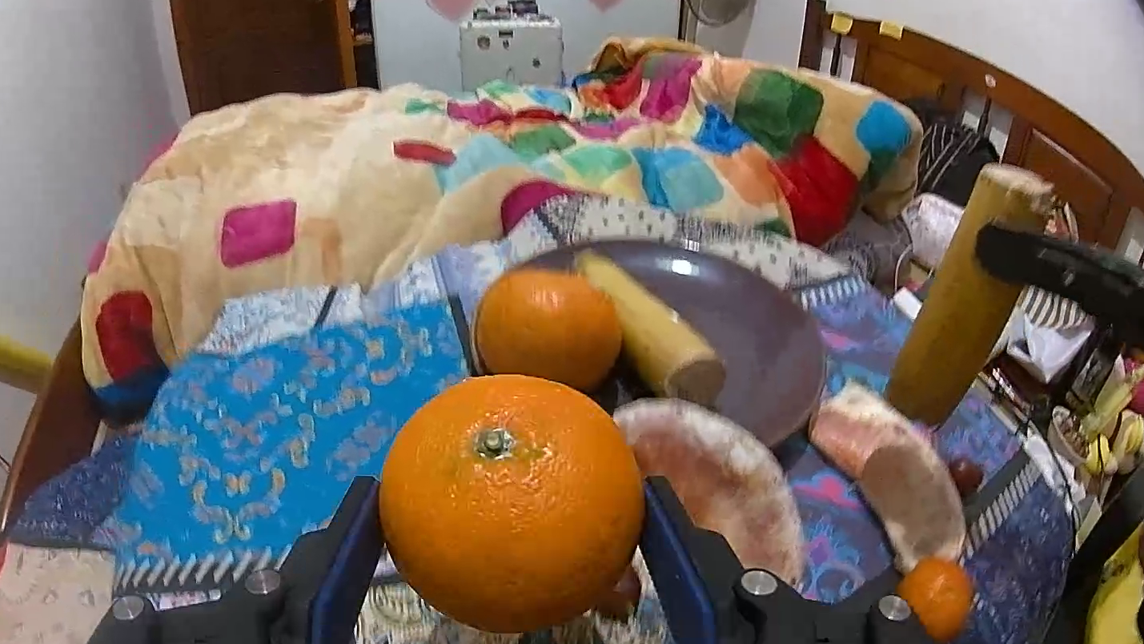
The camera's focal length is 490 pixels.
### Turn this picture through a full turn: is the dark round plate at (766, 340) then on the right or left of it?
right

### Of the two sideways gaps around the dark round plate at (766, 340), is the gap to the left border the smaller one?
no

